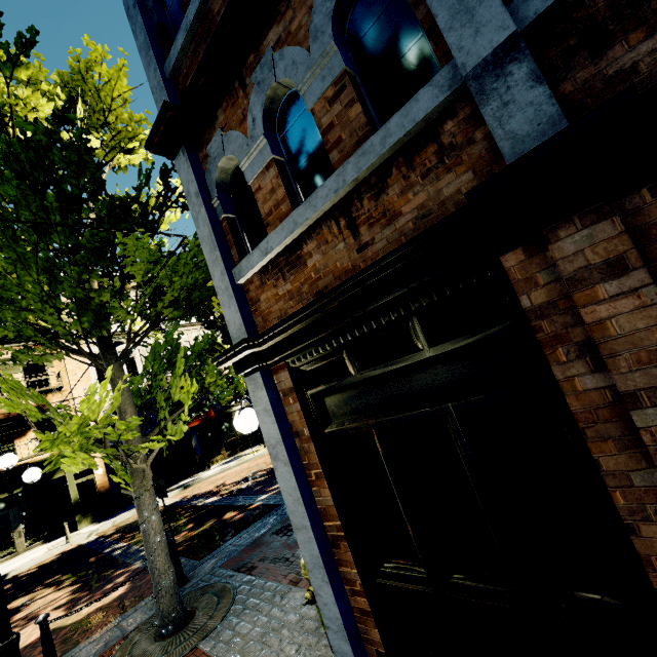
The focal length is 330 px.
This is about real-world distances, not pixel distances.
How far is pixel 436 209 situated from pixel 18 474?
21.7 metres

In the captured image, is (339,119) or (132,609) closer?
(339,119)

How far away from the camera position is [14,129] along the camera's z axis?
483 cm

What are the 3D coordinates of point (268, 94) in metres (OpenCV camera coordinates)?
(-0.56, -2.19, 3.08)

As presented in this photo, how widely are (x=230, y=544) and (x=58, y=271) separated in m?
6.62

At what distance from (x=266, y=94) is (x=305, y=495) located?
3.89 metres

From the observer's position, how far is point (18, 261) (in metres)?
4.44

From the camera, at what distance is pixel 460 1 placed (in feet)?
5.97

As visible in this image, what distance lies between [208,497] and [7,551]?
1036cm

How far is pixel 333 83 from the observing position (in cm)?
261

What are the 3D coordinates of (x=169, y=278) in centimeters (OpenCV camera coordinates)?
(-267, -84, 553)

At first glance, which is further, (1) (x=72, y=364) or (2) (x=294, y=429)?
(1) (x=72, y=364)

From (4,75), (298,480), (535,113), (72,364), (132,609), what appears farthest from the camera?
(72,364)

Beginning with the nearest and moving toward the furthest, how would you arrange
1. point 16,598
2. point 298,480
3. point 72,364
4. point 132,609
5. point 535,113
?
point 535,113, point 298,480, point 132,609, point 16,598, point 72,364

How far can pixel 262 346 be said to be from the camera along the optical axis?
3.34m

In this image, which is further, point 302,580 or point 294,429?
point 302,580

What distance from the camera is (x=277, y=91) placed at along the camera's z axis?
10.1 ft

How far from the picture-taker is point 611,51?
1.57m

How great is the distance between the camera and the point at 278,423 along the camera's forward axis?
340 centimetres

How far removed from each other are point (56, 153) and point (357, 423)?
555 centimetres

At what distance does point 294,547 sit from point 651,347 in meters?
6.66

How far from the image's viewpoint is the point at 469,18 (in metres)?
1.80

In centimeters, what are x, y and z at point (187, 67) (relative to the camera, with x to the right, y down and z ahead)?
(-168, -310, 390)
